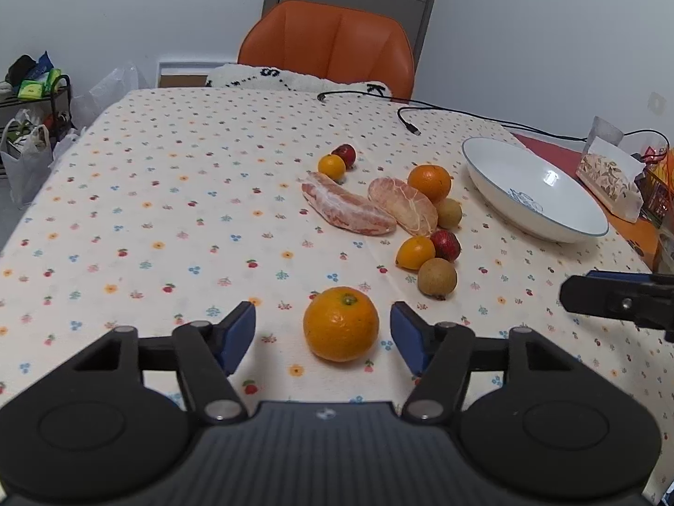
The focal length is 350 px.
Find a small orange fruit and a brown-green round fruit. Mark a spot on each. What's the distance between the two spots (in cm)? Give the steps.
Small orange fruit: pixel (340, 321), depth ~ 15.9 cm
Brown-green round fruit: pixel (438, 275), depth ~ 21.5 cm
Offset across the image ~ 6.7 cm
Depth offset = 21.5 - 15.9 = 5.6 cm
Total distance = sqrt(offset across the image**2 + depth offset**2) = sqrt(6.7**2 + 5.6**2) = 8.7 cm
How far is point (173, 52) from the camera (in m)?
1.425
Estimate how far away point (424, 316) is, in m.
0.209
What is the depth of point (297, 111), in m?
0.465
